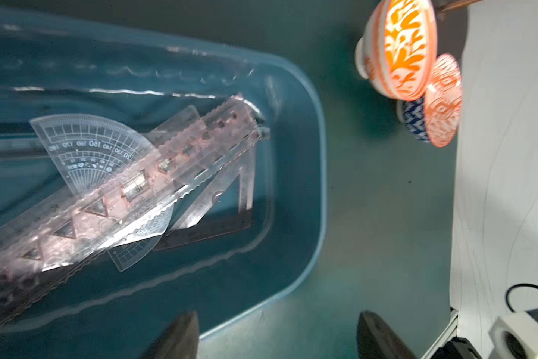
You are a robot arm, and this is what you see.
the smoky triangle @ [210, 223] sideways correction - 6 cm to the left
gripper lateral delta to the long pinkish stencil strip @ [118, 196] - 11 cm to the left
the smoky triangle @ [210, 223] along-axis offset from the jaw tips - 12 cm
the long pinkish stencil strip @ [118, 196] forward separation from the fingertips along the tool axis - 8 cm
